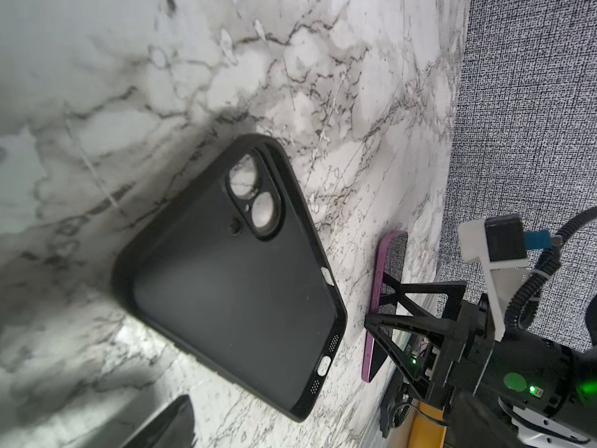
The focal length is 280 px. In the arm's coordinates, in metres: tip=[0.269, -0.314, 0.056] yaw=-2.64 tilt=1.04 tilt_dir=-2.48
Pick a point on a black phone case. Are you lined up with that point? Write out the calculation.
Black phone case: at (227, 286)
Where the gripper would land, going straight down: (219, 360)
Gap right in the image ≈ 0.009 m
Gap up in the image ≈ 0.028 m
Image right, in the arm's axes = (cos(yaw), sin(yaw)) = (cos(-2.64), sin(-2.64)) = (-0.877, -0.481)
Image up, in the arm's axes = (-sin(yaw), cos(yaw)) = (0.481, -0.877)
Move = gap right × image right + gap up × image up = 0.009 × (-0.877, -0.481) + 0.028 × (0.481, -0.877) = (0.006, -0.029) m
New position = tip + move = (0.269, -0.314) + (0.006, -0.029) = (0.275, -0.343) m
Length of the move = √(0.006² + (-0.029)²) = 0.030 m
Lined up (within 0.02 m)? 0.030 ≥ 0.02, so no
